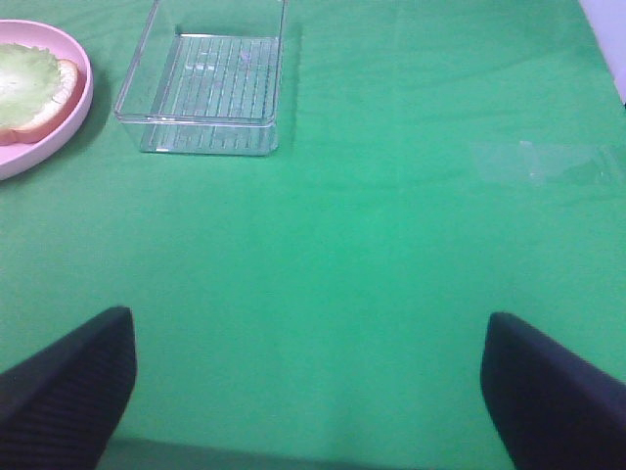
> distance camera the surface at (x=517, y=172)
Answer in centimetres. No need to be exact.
I'd estimate 42 cm.
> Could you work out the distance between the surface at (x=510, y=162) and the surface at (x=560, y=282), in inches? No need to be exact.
My estimate is 5 in.
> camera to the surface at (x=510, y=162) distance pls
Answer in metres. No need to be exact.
Roughly 0.43 m from the viewpoint.
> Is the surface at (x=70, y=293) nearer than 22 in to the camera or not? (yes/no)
yes
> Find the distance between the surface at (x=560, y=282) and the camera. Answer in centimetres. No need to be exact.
Looks like 36 cm.
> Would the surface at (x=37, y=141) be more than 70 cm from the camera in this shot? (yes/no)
no
